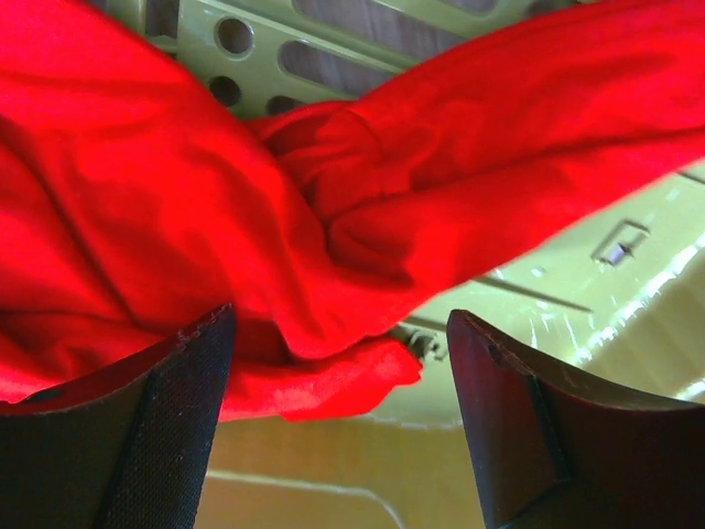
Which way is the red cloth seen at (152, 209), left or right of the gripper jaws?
Left.
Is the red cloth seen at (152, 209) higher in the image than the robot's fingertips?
Yes.
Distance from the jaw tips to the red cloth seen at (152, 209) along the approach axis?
0.007 m.
